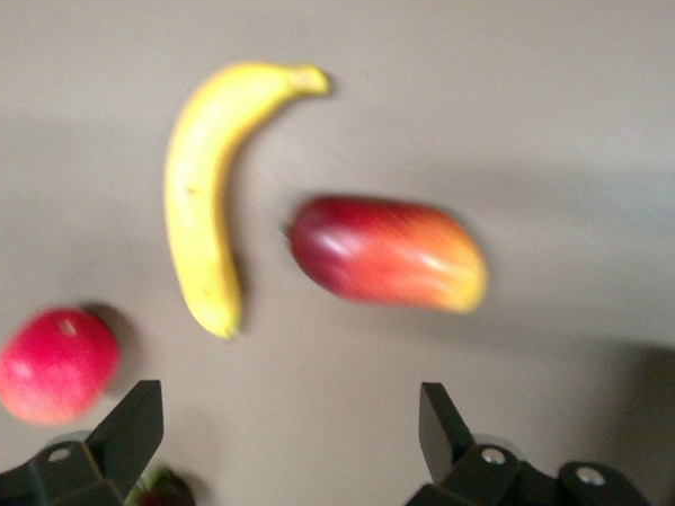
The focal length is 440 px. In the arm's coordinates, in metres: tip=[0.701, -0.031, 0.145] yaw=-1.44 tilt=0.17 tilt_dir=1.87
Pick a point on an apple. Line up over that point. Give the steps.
Apple: at (52, 370)
Going straight down, the gripper lands at: (339, 302)
Error right in the picture: about -0.186 m
Error up in the picture: about -0.035 m
Picture right, in the arm's axes = (cos(yaw), sin(yaw)) = (cos(-1.44), sin(-1.44)) = (0.130, -0.991)
Picture up, in the arm's axes = (-sin(yaw), cos(yaw)) = (0.991, 0.130)
Move = error right * picture right + error up * picture up = -0.186 * (0.130, -0.991) + (-0.035) * (0.991, 0.130) = (-0.059, 0.180) m
New position = tip + move = (0.701, -0.031) + (-0.059, 0.180) = (0.642, 0.149) m
Length of the move = sqrt((-0.059)^2 + 0.180^2) = 0.189 m
Lined up before the move (within 0.02 m)? 0.189 >= 0.02, so no
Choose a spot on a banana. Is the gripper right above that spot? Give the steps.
Banana: at (242, 95)
Going straight down, the gripper lands at: (339, 302)
Error right in the picture: about -0.052 m
Error up in the picture: about 0.139 m
Picture right, in the arm's axes = (cos(yaw), sin(yaw)) = (cos(-1.44), sin(-1.44)) = (0.130, -0.991)
Picture up, in the arm's axes = (-sin(yaw), cos(yaw)) = (0.991, 0.130)
Move = error right * picture right + error up * picture up = -0.052 * (0.130, -0.991) + 0.139 * (0.991, 0.130) = (0.131, 0.070) m
New position = tip + move = (0.701, -0.031) + (0.131, 0.070) = (0.832, 0.039) m
Length of the move = sqrt(0.131^2 + 0.070^2) = 0.149 m
Lined up (within 0.02 m)? 0.149 >= 0.02, so no
